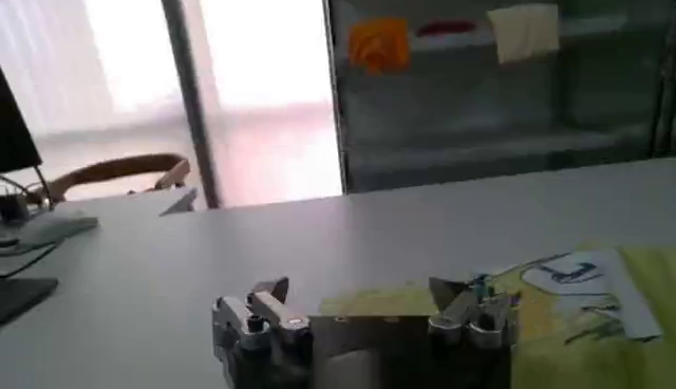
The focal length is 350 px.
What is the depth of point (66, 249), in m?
0.52
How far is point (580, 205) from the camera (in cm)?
46.0
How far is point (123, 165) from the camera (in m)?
1.64
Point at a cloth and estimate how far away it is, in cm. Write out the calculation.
Position in the image: (524, 23)
Edges: (495, 37), (558, 25)
Size in the image = √((558 - 495)² + (37 - 25)²) = 64 px
Actual size ≈ 19.2 cm
Depth = focal length · actual size / size in the image = 350 · 19.2 / 64 = 105.0 cm
